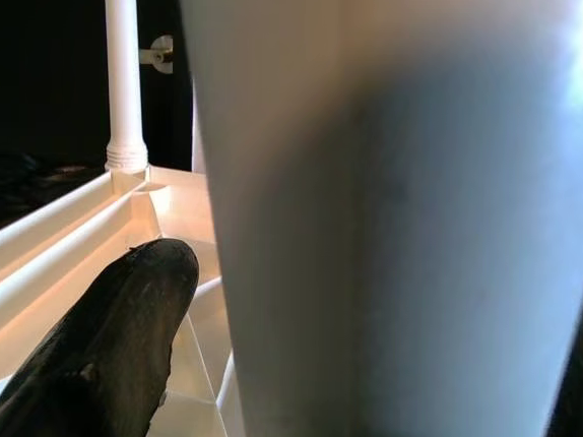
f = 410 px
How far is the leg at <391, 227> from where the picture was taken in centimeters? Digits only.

4.1

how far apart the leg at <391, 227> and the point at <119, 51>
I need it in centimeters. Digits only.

46.2

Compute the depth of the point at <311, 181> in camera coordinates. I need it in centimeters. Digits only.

4.1

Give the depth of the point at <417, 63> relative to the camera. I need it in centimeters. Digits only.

3.6

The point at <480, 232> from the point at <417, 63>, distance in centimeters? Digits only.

1.8

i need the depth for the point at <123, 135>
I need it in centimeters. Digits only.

44.3

